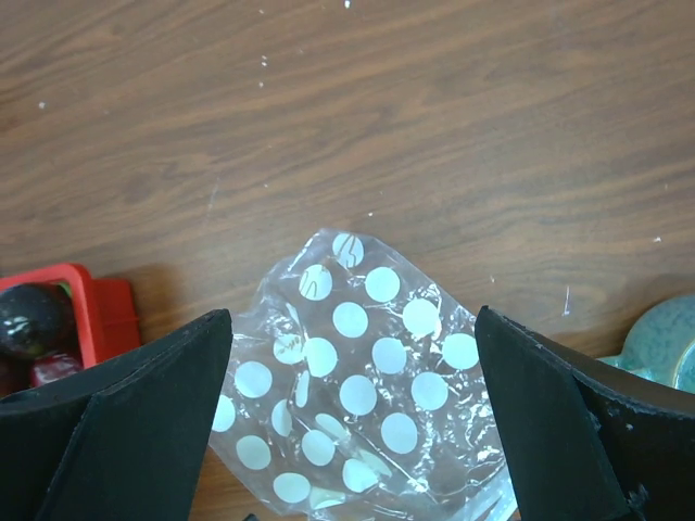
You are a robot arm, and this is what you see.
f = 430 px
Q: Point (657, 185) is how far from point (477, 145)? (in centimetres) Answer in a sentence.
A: The estimated distance from point (657, 185) to point (477, 145) is 14.2 cm.
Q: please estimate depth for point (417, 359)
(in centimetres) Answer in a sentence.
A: In camera coordinates, point (417, 359) has a depth of 34.1 cm.
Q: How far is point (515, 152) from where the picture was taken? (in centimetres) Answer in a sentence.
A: The depth at point (515, 152) is 35.5 cm.
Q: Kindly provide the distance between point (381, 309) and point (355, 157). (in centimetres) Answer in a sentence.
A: Point (355, 157) lies at a distance from point (381, 309) of about 14.0 cm.
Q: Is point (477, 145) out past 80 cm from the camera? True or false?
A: False
